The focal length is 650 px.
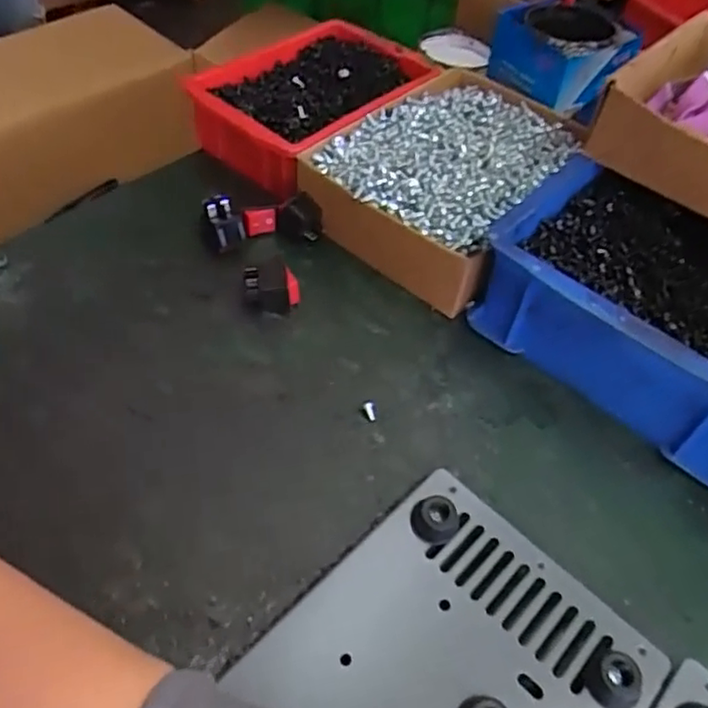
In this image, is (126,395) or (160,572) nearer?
(160,572)

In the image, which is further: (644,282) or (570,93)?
(570,93)

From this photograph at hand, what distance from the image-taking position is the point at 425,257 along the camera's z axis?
45.2 cm

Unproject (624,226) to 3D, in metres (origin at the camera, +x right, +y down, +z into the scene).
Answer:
(0.196, -0.093, 0.471)

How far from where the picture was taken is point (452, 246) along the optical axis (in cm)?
44.4

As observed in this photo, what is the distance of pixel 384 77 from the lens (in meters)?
0.583

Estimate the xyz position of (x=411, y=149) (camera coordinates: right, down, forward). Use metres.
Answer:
(0.045, -0.163, 0.520)

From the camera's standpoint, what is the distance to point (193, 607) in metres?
0.331

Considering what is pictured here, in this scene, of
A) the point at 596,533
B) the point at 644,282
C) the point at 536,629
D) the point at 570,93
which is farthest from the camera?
the point at 570,93

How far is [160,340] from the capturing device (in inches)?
17.44

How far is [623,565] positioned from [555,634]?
0.074 meters

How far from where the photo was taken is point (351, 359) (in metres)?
0.440

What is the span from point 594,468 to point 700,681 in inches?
4.96

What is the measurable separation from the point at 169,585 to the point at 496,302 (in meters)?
0.267

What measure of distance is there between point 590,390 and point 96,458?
312 mm

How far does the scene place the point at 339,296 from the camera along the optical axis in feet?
1.564

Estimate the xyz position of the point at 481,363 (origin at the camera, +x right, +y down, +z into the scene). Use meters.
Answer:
(0.089, 0.007, 0.451)

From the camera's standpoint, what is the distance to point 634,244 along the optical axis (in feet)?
1.530

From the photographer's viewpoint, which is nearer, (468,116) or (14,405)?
(14,405)

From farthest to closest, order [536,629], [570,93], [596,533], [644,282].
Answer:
[570,93] > [644,282] > [596,533] > [536,629]

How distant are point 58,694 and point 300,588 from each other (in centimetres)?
13.5

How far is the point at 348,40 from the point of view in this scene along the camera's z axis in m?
0.616

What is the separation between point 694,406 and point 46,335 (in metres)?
0.405
